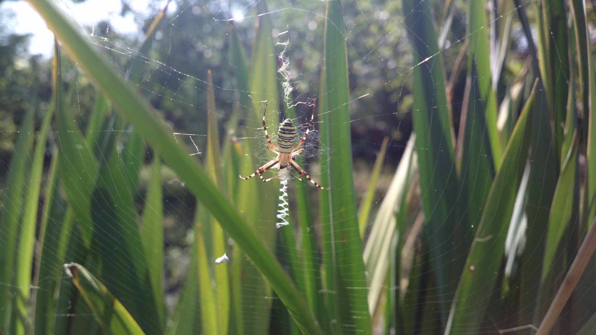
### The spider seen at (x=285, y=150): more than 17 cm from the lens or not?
no

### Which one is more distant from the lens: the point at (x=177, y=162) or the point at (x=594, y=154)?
Depth comparison of the point at (x=177, y=162) and the point at (x=594, y=154): the farther is the point at (x=594, y=154).

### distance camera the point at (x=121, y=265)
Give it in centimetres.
Along the camera's viewing axis, the point at (x=121, y=265) is 6.1 cm out.

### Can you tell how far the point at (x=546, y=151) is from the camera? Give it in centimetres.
As far as I can tell, the point at (x=546, y=151) is 5.5 cm from the camera.

